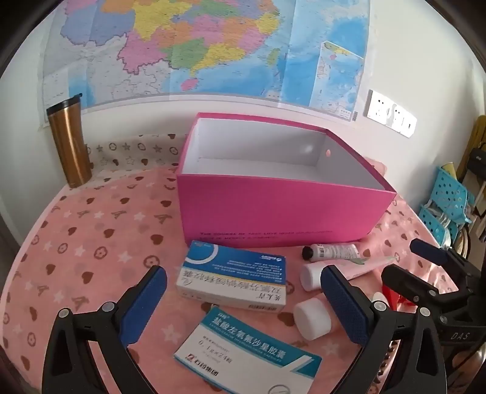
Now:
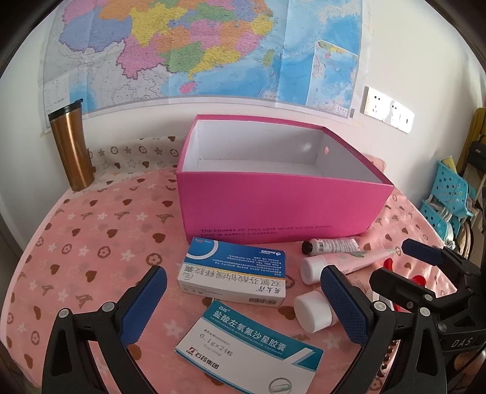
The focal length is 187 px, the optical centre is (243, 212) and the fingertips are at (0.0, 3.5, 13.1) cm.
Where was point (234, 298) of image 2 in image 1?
[233, 304]
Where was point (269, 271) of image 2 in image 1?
[270, 277]
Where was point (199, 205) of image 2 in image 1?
[197, 207]
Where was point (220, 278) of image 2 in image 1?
[219, 284]
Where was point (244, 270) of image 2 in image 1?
[244, 276]
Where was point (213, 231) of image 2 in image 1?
[213, 234]
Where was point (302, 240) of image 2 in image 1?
[303, 245]
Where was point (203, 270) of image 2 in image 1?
[203, 276]
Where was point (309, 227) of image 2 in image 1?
[310, 232]
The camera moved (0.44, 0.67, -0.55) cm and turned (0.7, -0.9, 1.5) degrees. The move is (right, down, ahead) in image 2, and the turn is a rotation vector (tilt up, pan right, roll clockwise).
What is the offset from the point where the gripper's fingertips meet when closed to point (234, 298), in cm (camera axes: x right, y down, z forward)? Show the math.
Match in image 1: (233, 304)
Lens distortion: small
Without the rotation = (233, 304) rotated by (-0.7, 0.9, -1.5) degrees = (238, 307)
Shift in y = 307 - 298 = 9 px, too small to triangulate
Depth ≈ 17.1 cm
Right of the camera ≈ -0.9 cm
Down from the camera ≈ 8.5 cm
From the fingertips = (right, down, depth) - fingertips = (-0.9, 8.5, 17.1) - (0.0, 3.5, 13.1) = (-0.9, 5.0, 4.0) cm
Between the fingers? no
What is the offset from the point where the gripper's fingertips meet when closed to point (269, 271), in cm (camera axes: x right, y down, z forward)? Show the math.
Match in image 1: (270, 277)
Lens distortion: small
Without the rotation = (270, 277) rotated by (-0.7, 0.9, -1.5) degrees = (275, 279)
Shift in y = 279 - 271 = 8 px, too small to triangulate
Depth ≈ 18.1 cm
Right of the camera ≈ 2.6 cm
Down from the camera ≈ 5.9 cm
From the fingertips = (right, down, depth) - fingertips = (2.6, 5.9, 18.1) - (0.0, 3.5, 13.1) = (2.6, 2.4, 5.0) cm
Between the fingers? no
